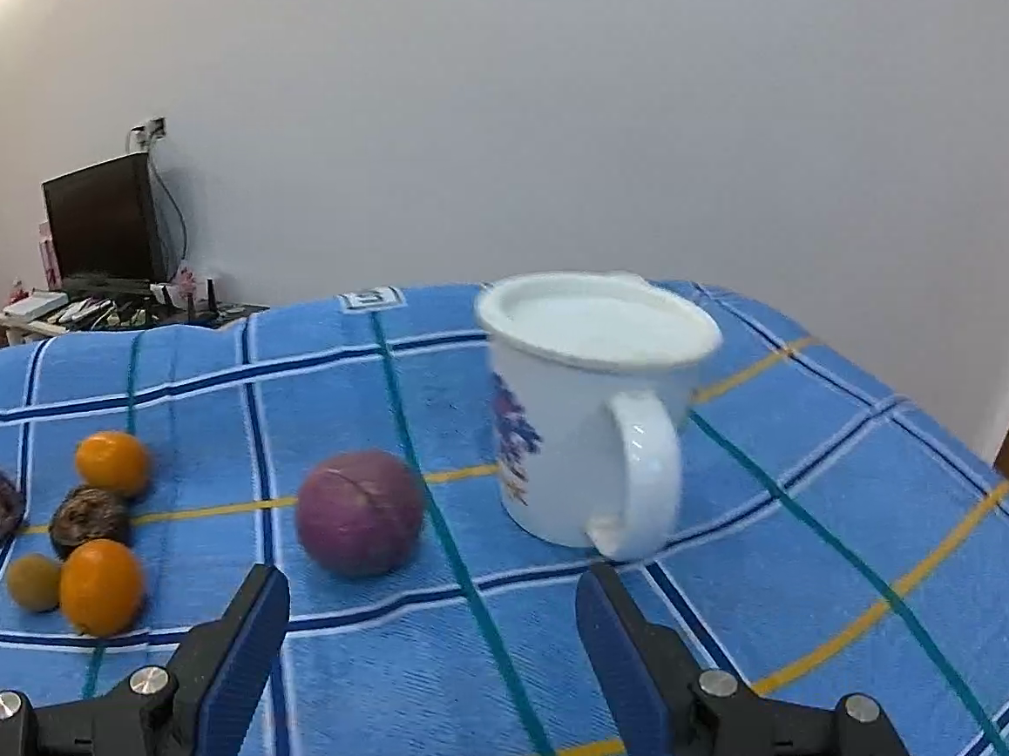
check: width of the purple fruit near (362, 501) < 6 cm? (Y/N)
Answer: Y
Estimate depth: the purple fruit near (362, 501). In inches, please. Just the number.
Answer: 7.5
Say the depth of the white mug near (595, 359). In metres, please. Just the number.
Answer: 0.169
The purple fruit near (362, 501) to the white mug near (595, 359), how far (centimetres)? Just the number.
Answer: 9.5
